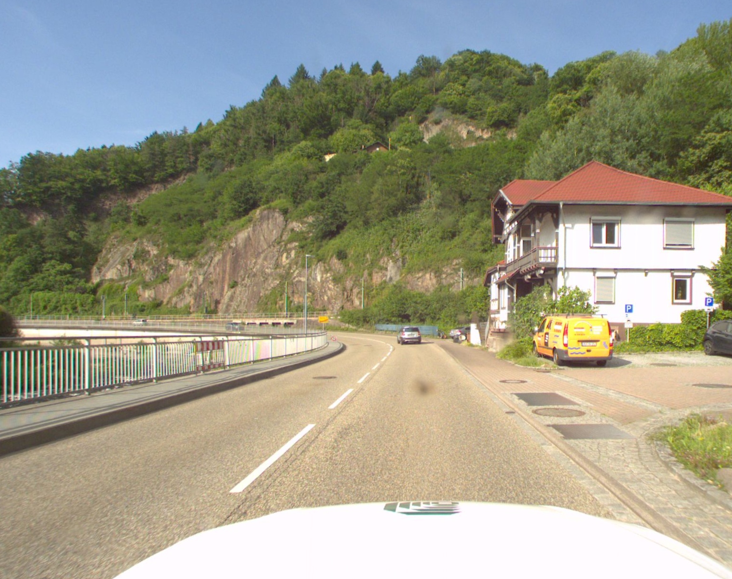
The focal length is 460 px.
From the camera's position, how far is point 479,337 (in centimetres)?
3324

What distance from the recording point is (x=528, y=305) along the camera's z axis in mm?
21913

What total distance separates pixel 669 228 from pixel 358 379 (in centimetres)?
1859

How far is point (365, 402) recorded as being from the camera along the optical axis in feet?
32.3

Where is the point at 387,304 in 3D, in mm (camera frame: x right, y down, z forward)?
(3673, 2238, 68225)

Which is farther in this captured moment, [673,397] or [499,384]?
[499,384]

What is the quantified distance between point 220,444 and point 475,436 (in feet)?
11.9

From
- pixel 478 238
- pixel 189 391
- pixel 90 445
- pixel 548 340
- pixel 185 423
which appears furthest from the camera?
pixel 478 238

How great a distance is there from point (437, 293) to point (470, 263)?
14094mm

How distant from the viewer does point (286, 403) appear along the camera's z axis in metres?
10.2

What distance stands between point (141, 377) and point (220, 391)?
1.83 m

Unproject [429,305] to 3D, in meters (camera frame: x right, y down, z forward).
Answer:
(9.07, 2.25, 62.85)

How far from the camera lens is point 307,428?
24.1ft

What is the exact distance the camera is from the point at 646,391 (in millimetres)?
9785

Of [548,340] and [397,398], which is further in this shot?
[548,340]

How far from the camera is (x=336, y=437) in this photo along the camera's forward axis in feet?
22.3

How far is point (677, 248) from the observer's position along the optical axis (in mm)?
22211

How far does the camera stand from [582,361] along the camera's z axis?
1557cm

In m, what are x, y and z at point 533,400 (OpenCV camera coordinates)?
(3.55, 2.29, 9.17)

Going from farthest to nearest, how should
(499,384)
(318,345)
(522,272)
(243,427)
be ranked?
1. (318,345)
2. (522,272)
3. (499,384)
4. (243,427)

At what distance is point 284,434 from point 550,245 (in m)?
21.2

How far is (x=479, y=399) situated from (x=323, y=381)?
605cm

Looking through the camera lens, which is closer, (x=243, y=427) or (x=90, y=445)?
(x=90, y=445)
